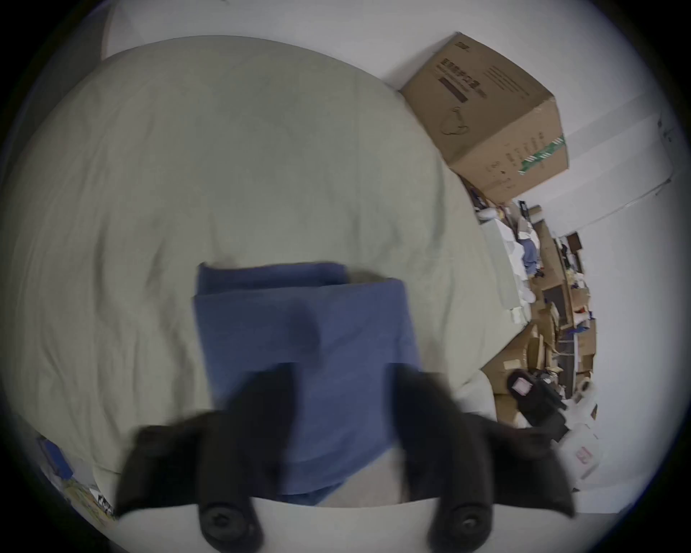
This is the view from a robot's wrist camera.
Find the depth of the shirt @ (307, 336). 16.0 centimetres
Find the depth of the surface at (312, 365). 15.5 centimetres
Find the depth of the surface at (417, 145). 50.1 centimetres
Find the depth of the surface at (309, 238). 23.1 centimetres
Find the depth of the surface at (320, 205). 25.3 centimetres
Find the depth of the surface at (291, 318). 16.1 centimetres
